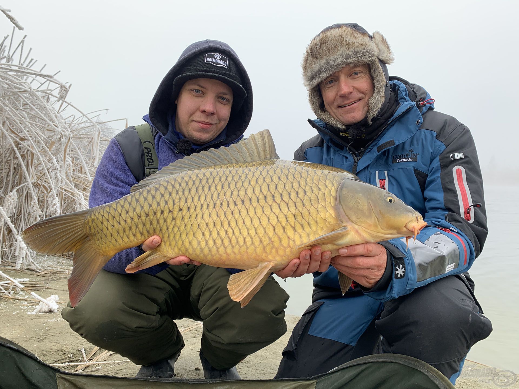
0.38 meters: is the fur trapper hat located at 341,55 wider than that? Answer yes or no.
No
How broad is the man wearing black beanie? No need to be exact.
0.6 meters
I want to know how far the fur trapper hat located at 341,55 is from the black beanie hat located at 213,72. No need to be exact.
0.4 meters
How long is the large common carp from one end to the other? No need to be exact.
0.9 meters
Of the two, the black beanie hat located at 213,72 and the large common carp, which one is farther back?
The black beanie hat
